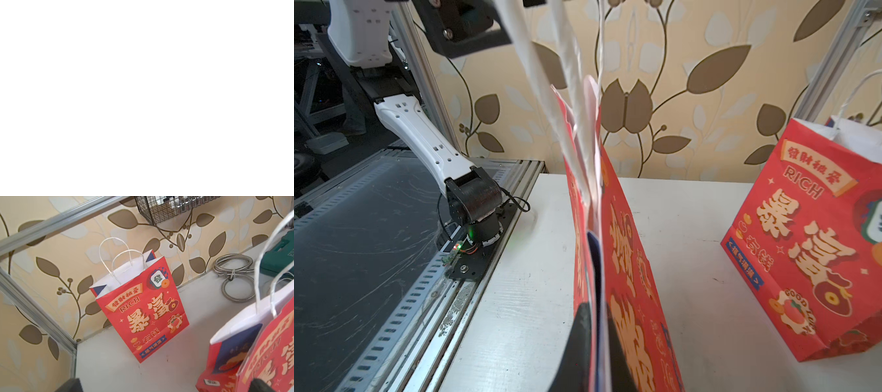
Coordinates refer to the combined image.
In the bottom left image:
- Is the bag @ (287, 349) positioned less than 500 mm from the arm's fingertips? Yes or no?
- yes
